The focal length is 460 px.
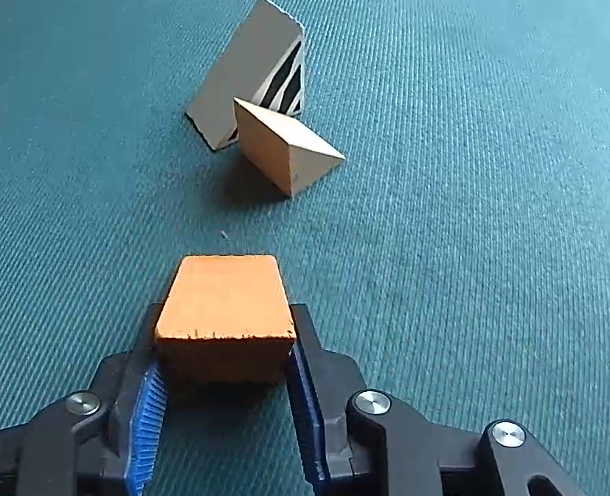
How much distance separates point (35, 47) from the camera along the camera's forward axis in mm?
214

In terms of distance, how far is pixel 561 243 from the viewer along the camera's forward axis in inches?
5.82

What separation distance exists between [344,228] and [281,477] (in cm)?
8.1

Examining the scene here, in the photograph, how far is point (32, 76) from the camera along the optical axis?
0.199 m

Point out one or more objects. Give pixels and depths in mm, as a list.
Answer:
- orange wedge (226,300): 108 mm
- tan wedge (285,149): 139 mm
- grey wedge (248,71): 159 mm

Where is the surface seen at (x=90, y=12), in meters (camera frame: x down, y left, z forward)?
(-0.145, 0.130, 0.231)

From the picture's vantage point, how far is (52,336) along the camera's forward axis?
0.424 ft

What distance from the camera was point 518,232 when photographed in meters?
0.151

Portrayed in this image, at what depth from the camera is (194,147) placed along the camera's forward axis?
0.559 feet

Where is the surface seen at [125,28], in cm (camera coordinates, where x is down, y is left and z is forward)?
(-12.2, 9.8, 21.8)

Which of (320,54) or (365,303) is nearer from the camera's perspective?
(365,303)

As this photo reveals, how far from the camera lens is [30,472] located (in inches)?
2.21

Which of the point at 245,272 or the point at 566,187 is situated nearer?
the point at 245,272

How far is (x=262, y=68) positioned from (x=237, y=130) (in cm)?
2.6

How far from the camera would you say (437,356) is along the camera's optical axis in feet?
0.423

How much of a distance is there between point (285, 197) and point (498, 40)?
154 mm

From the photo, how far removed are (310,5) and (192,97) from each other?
94 millimetres

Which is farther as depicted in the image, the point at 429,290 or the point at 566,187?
the point at 566,187
